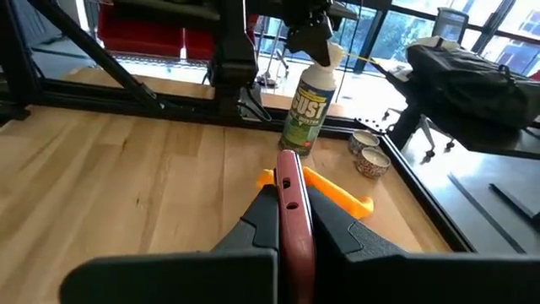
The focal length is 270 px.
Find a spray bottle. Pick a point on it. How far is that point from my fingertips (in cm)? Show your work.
Where the fingertips would meet: at (296, 198), depth ~ 10.9 cm
Spray bottle: at (315, 89), depth ~ 44.2 cm
Ahead = object depth - fingertip depth = 44.2 - 10.9 = 33.3 cm
Right of the fingertips ~ 6.4 cm
Down from the fingertips ~ -12.0 cm
Distance = sqrt(ahead**2 + right**2 + down**2) = sqrt(33.3**2 + 6.4**2 + (-12.0)**2) = 36.0 cm
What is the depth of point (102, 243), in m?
0.320
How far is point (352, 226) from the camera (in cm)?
7.2
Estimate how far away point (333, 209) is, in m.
0.083
